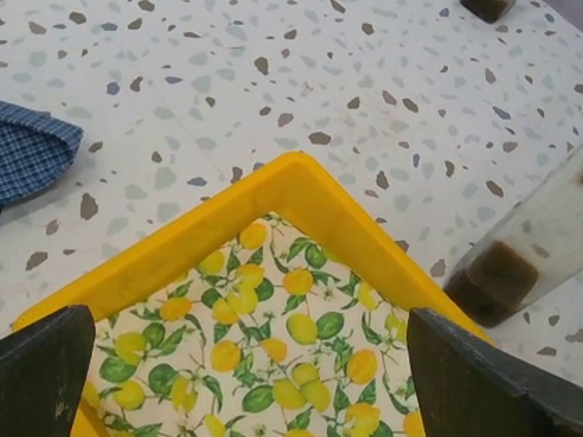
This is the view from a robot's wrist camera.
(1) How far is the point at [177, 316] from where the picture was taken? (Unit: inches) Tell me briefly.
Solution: 15 inches.
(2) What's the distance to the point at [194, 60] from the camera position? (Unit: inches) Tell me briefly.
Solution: 21 inches, roughly.
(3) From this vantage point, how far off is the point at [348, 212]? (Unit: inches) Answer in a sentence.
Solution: The depth is 16 inches.
